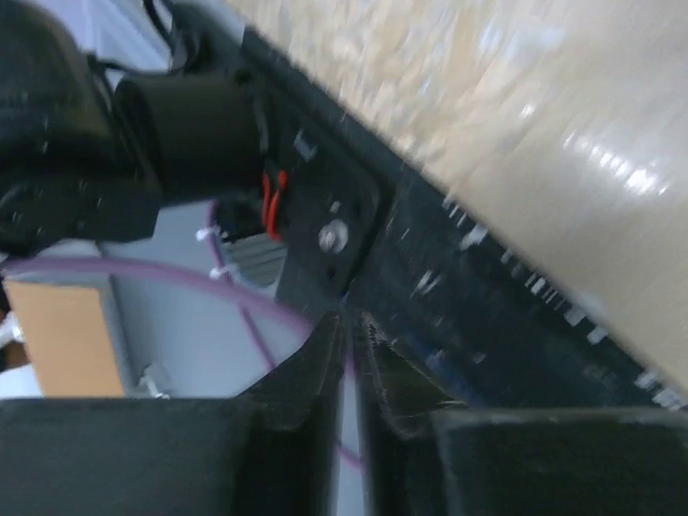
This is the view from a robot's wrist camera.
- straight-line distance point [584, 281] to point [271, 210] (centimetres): 15.7
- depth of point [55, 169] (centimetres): 16.2
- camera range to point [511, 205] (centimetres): 15.8
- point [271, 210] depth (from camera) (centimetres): 24.8
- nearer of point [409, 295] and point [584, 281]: point [584, 281]
